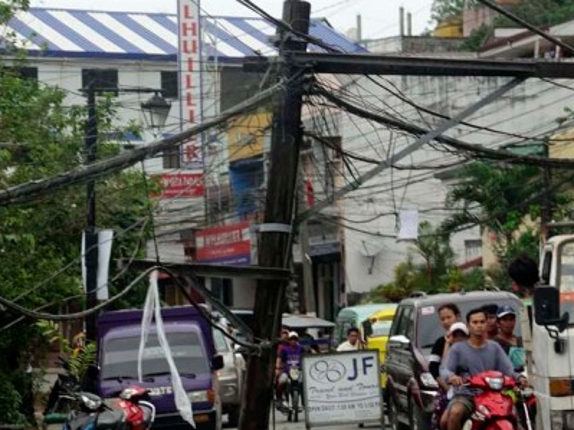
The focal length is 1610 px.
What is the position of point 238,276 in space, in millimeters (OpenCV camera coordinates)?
(-398, 503, 13107)

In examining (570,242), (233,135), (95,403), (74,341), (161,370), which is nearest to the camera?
(570,242)

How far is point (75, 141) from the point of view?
32.7 m

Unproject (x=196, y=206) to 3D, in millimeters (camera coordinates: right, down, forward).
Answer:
(-2852, -271, 50736)

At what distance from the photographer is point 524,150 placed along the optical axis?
44.5 meters

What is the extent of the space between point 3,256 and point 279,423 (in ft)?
30.5

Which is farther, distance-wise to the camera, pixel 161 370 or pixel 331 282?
pixel 331 282

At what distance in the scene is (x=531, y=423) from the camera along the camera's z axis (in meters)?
15.8

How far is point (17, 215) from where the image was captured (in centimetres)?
2464

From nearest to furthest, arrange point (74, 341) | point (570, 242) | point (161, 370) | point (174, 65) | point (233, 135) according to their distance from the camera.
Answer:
point (570, 242)
point (161, 370)
point (74, 341)
point (233, 135)
point (174, 65)

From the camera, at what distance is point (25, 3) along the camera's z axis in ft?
106

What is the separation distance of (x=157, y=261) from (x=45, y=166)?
1845 cm

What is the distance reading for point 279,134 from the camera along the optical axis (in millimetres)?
13476

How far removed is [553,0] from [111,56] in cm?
2128

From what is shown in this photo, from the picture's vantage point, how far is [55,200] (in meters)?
32.9

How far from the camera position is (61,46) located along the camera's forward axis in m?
64.6

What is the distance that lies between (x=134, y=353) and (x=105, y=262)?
2.15m

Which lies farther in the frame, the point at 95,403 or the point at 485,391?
the point at 95,403

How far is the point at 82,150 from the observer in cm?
3147

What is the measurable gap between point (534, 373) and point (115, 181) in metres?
23.7

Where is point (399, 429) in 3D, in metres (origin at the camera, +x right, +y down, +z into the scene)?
(1.64, 3.12, 23.41)

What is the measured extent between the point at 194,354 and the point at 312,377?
952 cm
